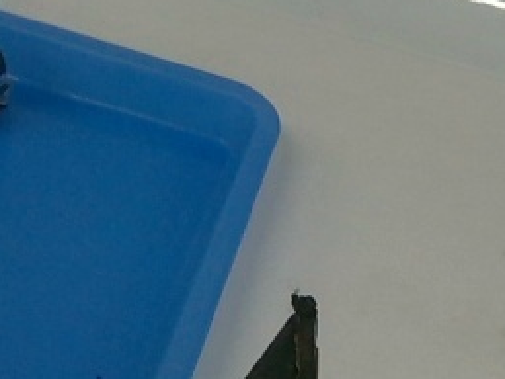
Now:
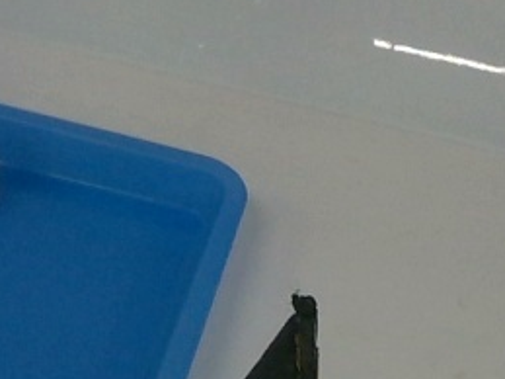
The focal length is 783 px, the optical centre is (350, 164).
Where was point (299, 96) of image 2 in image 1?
[335, 23]
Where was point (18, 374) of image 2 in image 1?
[27, 309]
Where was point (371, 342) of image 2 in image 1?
[409, 292]
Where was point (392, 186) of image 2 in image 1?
[434, 124]
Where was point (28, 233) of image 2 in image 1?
[41, 156]
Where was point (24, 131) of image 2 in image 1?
[39, 46]
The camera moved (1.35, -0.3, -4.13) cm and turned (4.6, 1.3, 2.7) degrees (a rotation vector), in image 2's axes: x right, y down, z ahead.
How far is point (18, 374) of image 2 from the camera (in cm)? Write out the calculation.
In image 1: (27, 309)
Lens distortion: small
Without the rotation = (27, 309) rotated by (-4.6, -1.3, -2.7) degrees = (8, 393)
Shift in y = 393 - 374 = 19 px
Pixels from centre = 393 - 164 = 229 px
Depth = (focal length × move down - pixels from centre × move ahead) / shift = (783 × (-0.3) - 229 × (-4.13)) / 19 = (-234.9 - (-945.77)) / 19 = 710.87 / 19 = 37.4 cm
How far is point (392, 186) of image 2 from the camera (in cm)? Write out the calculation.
In image 1: (434, 124)
Lens distortion: small
Without the rotation = (434, 124) rotated by (-4.6, -1.3, -2.7) degrees = (415, 183)
Shift in x = 415 - 392 = 23 px
Pixels from centre = 415 - 350 = 65 px
Depth = (focal length × move right - pixels from centre × move ahead) / shift = (783 × 1.35 - 65 × (-4.13)) / 23 = (1057.05 - (-268.45)) / 23 = 1325.5 / 23 = 57.6 cm
